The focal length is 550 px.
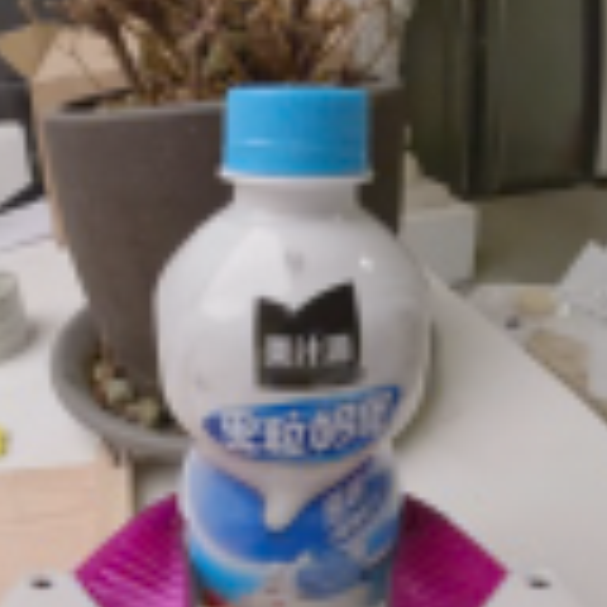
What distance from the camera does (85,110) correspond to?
348 millimetres

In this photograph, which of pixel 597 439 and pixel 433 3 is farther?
pixel 433 3

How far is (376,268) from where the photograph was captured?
3.74 inches

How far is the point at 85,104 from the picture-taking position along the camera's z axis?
0.34 metres

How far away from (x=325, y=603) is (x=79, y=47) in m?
0.68

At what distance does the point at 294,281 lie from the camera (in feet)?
0.29

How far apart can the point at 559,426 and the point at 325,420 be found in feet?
0.96

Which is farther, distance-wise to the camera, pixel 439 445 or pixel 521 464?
pixel 439 445

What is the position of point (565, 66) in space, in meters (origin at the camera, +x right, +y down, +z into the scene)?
(1.713, -1.519, 3.055)

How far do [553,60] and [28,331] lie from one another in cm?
351.0

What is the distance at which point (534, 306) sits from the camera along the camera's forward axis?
1.01 metres

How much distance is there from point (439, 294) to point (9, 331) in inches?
15.22

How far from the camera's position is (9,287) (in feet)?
1.48

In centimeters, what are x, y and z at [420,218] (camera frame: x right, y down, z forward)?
(42.9, -31.1, 198.1)

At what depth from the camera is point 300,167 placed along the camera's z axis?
0.09 metres

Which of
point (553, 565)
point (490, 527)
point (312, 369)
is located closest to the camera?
point (312, 369)

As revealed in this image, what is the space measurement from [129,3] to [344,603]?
1.025ft

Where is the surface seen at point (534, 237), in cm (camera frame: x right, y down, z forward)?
(120.2, -33.7, 269.0)

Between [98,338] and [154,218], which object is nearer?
[154,218]

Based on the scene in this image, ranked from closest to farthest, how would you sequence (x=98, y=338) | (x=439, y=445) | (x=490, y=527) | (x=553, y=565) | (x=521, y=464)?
(x=553, y=565), (x=490, y=527), (x=521, y=464), (x=439, y=445), (x=98, y=338)

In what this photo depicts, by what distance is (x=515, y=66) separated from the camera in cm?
292.3

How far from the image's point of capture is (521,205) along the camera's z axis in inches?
123.85

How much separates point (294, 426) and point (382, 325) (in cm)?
2.3
